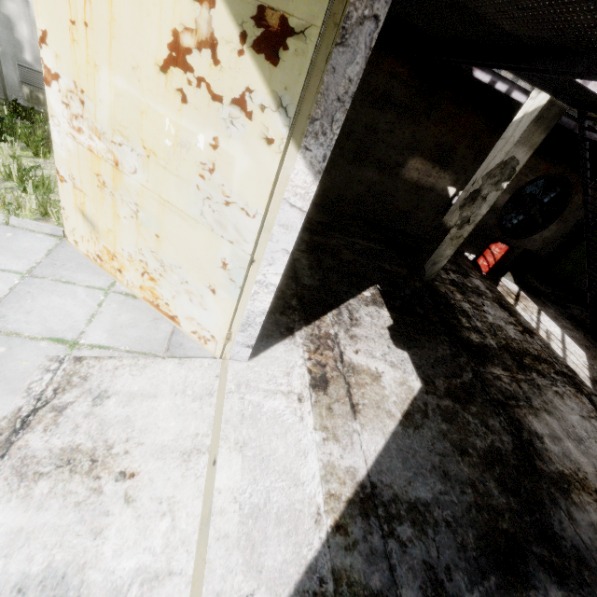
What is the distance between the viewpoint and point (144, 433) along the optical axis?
9.45ft

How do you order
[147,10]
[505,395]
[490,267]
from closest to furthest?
[147,10] < [505,395] < [490,267]

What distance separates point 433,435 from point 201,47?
4.71 metres

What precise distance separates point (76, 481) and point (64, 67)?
3743mm

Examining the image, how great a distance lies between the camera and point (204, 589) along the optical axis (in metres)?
2.15

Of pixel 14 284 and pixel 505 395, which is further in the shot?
pixel 505 395

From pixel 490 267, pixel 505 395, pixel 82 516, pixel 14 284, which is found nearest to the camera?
pixel 82 516

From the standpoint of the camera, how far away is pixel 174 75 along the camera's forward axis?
2.30 meters

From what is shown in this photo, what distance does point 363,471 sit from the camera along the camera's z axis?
10.6 feet

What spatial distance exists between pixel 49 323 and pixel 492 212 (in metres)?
11.5

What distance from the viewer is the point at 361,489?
307 centimetres

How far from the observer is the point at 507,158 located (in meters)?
5.57

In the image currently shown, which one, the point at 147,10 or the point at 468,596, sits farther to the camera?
the point at 468,596

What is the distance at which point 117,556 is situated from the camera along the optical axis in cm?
220

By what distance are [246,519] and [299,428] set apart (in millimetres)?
1008

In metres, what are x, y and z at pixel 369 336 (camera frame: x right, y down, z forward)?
(1.20, 0.64, 5.03)

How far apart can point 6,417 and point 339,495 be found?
3.27 meters

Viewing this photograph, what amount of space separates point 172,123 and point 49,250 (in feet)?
11.3

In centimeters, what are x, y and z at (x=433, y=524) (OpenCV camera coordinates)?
(138, 232, 306)

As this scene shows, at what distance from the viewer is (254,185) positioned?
2.38 meters

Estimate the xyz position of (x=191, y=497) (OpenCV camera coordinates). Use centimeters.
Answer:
(-91, 169, 254)

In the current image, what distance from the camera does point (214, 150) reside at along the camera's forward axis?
7.95ft

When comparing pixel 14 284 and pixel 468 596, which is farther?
pixel 14 284
